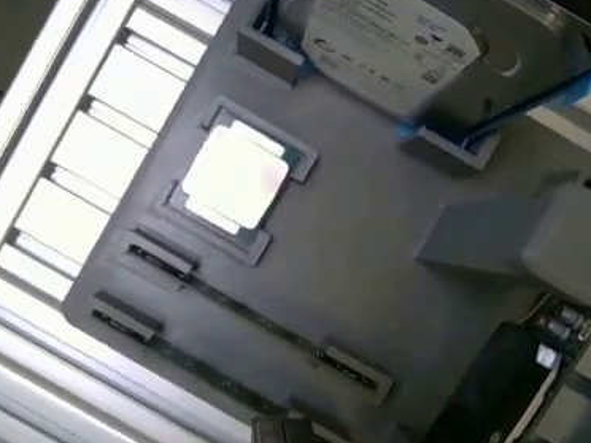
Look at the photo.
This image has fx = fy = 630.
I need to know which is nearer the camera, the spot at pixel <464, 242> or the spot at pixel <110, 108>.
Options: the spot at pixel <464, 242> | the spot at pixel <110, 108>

the spot at pixel <464, 242>

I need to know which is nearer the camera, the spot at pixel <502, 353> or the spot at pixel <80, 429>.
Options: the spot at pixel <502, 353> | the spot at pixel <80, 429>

the spot at pixel <502, 353>

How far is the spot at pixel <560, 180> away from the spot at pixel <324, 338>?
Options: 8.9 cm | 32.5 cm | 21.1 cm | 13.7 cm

13.7 cm

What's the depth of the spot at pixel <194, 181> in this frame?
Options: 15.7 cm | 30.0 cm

30.0 cm

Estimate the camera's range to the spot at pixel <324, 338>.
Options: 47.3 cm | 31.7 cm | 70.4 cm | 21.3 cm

31.7 cm

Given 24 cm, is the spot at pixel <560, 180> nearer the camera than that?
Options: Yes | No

No

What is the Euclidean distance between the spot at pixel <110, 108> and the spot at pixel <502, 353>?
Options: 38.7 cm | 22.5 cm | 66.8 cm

22.5 cm

